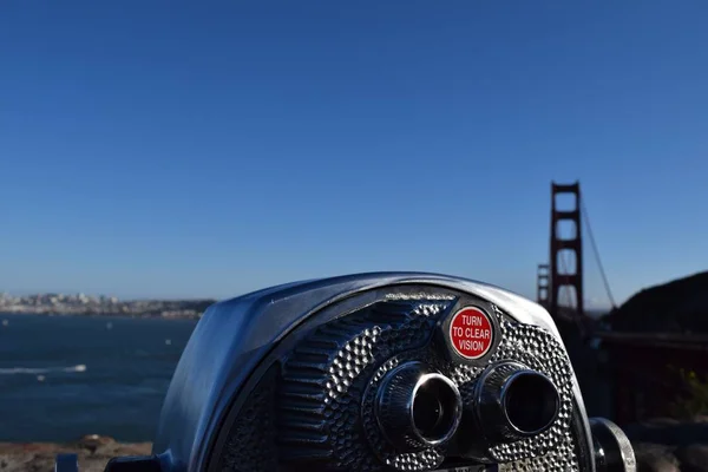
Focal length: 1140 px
Depth estimate for the surface at (443, 372), please. Give it in inches. Format: JSON
=> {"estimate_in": 28}
How far is the eyepiece @ (417, 407) from me, looking through this camera, in inches? Format: JSON
=> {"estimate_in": 28}
What depth would a depth sensor at the camera report for the round red sticker, in inches? Format: JSON
=> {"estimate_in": 29}
Kindly provide the distance between the eyepiece @ (417, 407) and the surface at (323, 393). Give it in inches. Format: JSON
=> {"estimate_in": 3}
Estimate the real-world distance between the surface at (360, 375) and the round red sticker @ (471, 333). Give it in inches. Format: JSON
=> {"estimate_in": 3}
